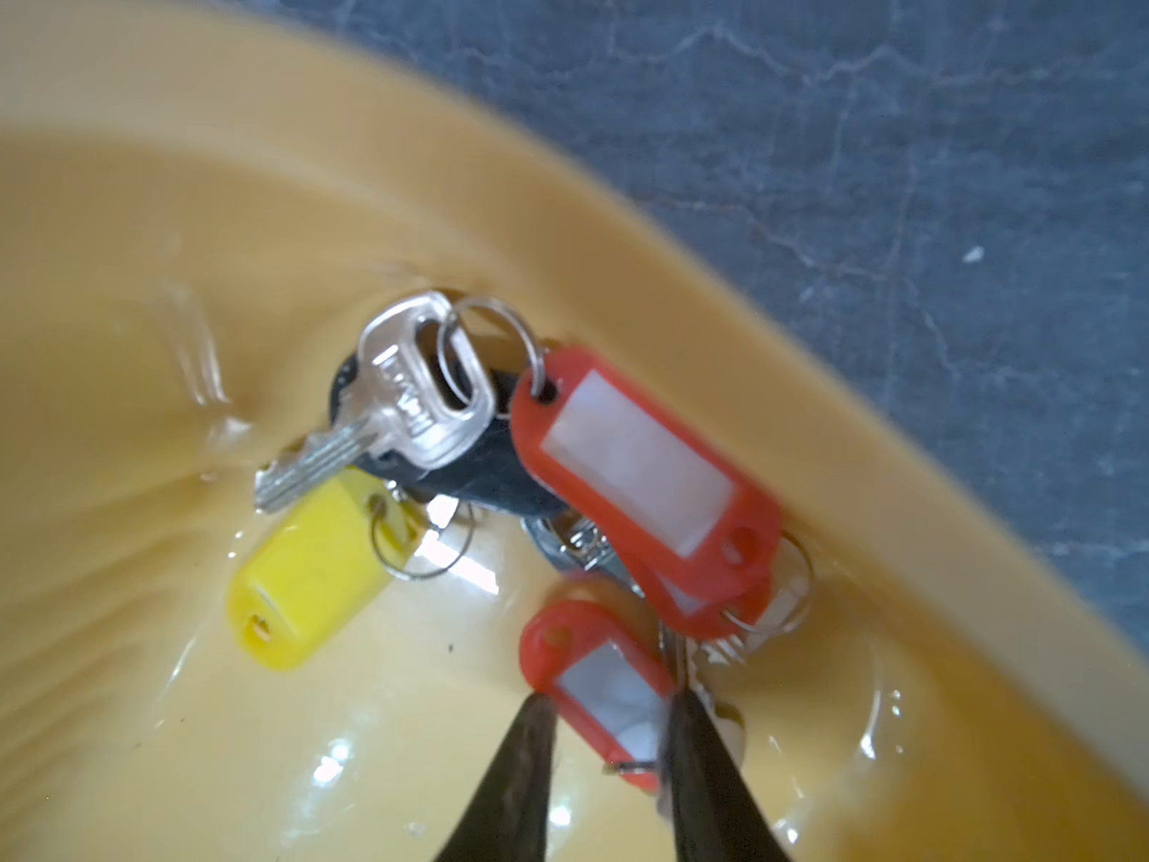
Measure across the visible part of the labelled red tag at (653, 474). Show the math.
Real size ≈ 2.1 cm
Edges: (604, 534), (689, 431)
Size in pixels = √((689 - 604)² + (534 - 431)²) = 134 px
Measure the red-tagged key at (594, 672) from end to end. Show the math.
Real size ≈ 3.2 cm
Edges: (537, 615), (661, 739)
Size in pixels = √((661 - 537)² + (739 - 615)²) = 175 px
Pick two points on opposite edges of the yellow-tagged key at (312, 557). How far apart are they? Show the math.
Real size ≈ 2.1 cm
Edges: (280, 525), (362, 607)
Size in pixels = √((362 - 280)² + (607 - 525)²) = 116 px
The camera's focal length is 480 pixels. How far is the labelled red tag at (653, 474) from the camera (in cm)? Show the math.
Distance = focal length × real size / size in pixels = 480 × 2.1 / 134 = 7.5 cm
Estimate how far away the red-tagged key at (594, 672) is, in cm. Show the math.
Distance = focal length × real size / size in pixels = 480 × 3.2 / 175 = 8.8 cm
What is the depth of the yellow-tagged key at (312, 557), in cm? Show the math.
Distance = focal length × real size / size in pixels = 480 × 2.1 / 116 = 8.7 cm
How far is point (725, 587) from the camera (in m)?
0.078
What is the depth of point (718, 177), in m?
0.081
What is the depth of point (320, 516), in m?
0.088
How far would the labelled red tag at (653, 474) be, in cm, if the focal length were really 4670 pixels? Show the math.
Distance = focal length × real size / size in pixels = 4670 × 2.1 / 134 = 73.2 cm
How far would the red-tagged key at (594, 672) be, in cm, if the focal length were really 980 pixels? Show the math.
Distance = focal length × real size / size in pixels = 980 × 3.2 / 175 = 17.9 cm
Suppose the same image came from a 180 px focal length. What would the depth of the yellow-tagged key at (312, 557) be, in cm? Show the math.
Distance = focal length × real size / size in pixels = 180 × 2.1 / 116 = 3.3 cm
